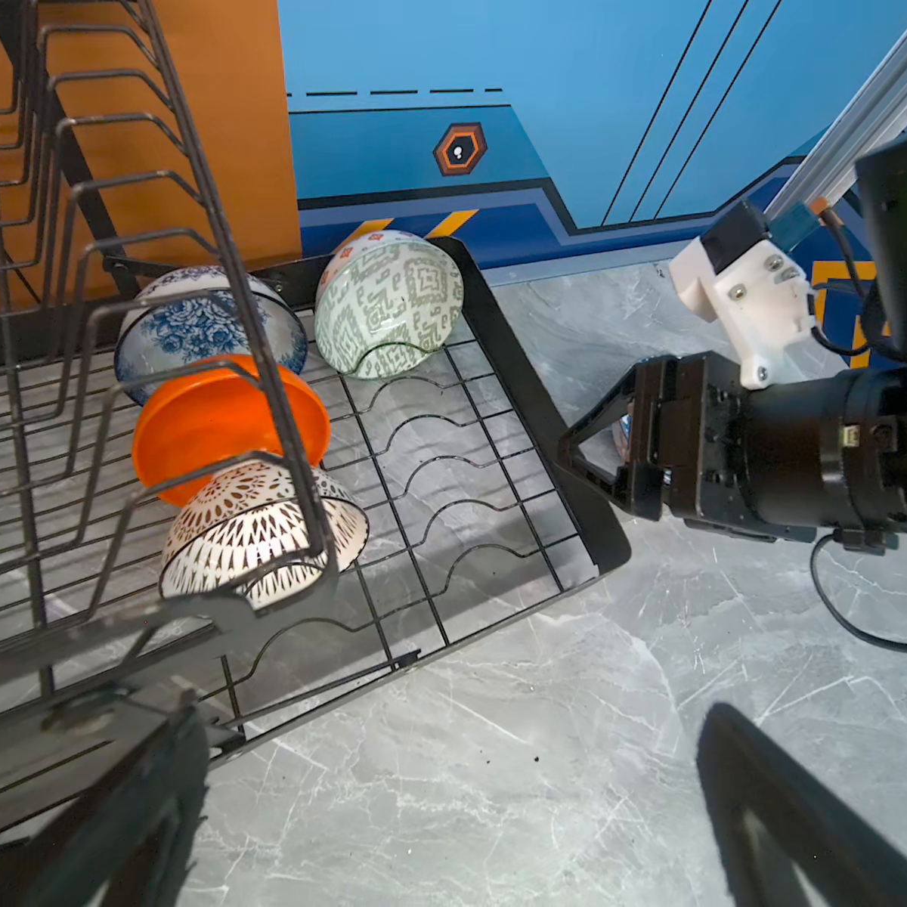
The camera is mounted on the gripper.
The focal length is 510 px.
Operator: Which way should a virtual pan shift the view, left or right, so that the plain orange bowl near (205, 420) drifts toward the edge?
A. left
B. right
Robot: B
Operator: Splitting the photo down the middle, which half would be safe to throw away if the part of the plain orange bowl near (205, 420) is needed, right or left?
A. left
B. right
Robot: B
